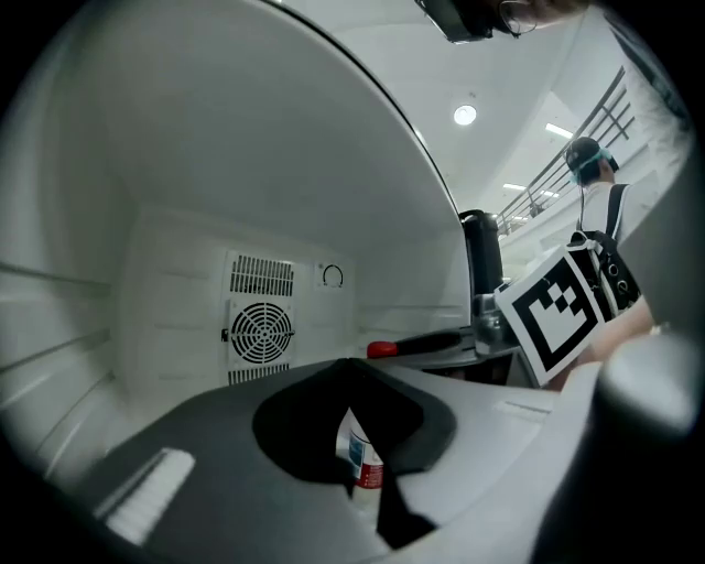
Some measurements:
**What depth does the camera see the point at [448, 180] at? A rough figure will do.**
That's 518 centimetres.

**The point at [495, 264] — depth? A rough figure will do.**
About 19 centimetres.

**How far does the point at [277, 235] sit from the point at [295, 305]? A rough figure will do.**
Around 11 centimetres, point to point.

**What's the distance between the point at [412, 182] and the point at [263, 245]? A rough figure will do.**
About 20 centimetres, straight-line.

